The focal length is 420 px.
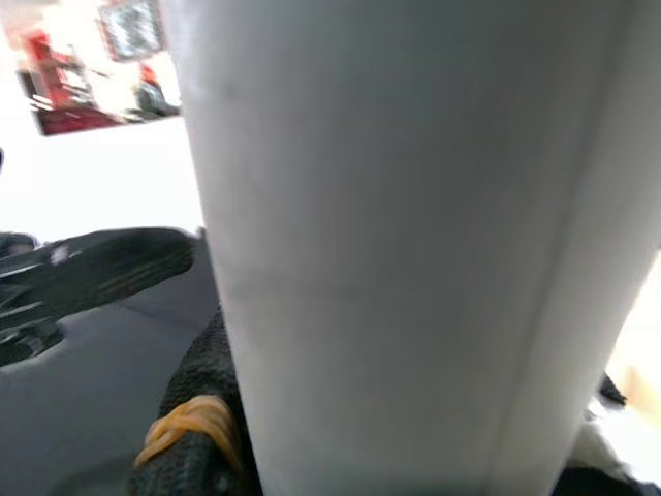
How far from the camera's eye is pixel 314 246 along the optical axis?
0.048m

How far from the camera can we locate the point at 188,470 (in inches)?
2.39

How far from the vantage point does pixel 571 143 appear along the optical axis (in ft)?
0.136

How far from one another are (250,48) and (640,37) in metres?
0.037

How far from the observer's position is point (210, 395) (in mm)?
65

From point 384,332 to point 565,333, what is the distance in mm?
22

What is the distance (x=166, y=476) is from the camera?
6.1cm

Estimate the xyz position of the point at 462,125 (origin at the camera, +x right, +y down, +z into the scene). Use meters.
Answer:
(0.013, -0.011, 0.040)

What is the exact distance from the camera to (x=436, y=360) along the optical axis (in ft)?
0.169

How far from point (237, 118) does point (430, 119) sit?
2.1 cm

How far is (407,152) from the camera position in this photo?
41 mm

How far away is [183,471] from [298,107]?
54 millimetres

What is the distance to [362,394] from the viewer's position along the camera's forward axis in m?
0.055

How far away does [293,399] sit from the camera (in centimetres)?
5.9

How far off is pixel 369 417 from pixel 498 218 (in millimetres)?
32

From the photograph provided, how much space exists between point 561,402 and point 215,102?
0.197 ft

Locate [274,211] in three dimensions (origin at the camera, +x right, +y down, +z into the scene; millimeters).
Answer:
(-6, -3, 48)

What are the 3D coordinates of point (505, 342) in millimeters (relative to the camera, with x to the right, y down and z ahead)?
(21, 12, 50)
